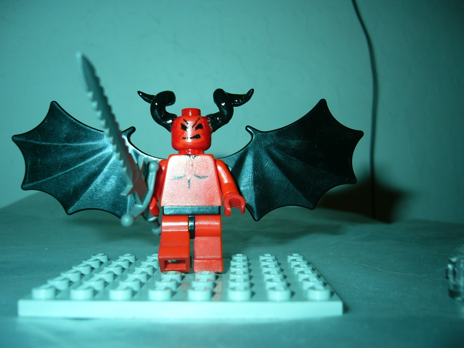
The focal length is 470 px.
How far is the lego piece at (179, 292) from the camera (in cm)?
11.4
